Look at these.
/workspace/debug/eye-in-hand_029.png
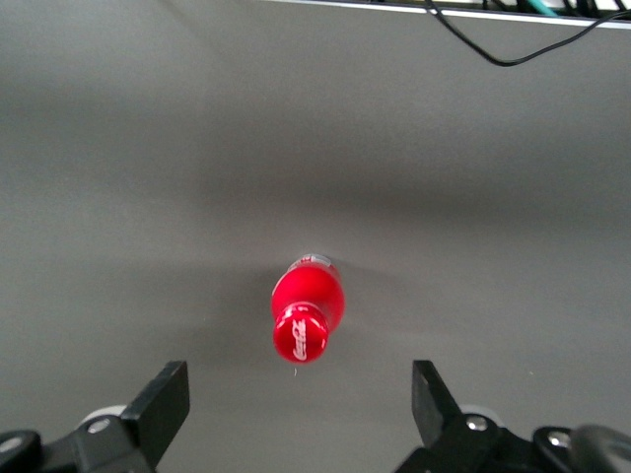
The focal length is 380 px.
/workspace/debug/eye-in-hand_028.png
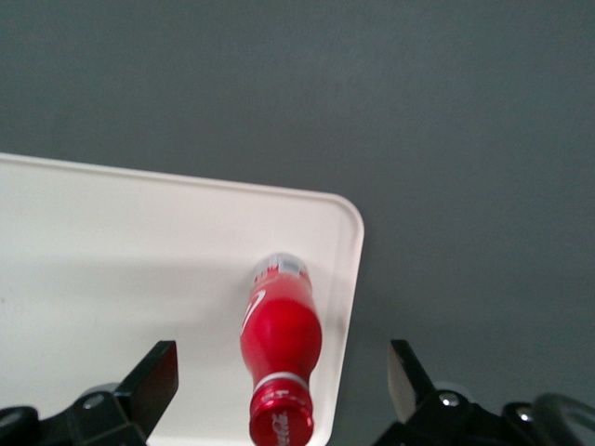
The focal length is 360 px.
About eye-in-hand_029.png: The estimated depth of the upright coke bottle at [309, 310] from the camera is 8.1 inches.
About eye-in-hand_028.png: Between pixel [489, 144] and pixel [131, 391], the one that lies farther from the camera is pixel [489, 144].
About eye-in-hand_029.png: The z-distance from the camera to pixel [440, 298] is 14.7 inches.
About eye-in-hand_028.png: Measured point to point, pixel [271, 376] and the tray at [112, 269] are 7.9 inches apart.
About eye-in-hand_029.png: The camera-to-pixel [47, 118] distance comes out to 14.4 inches.
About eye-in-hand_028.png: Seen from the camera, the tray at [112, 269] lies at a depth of 11.7 inches.
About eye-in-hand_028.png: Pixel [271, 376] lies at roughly 6.2 inches from the camera.
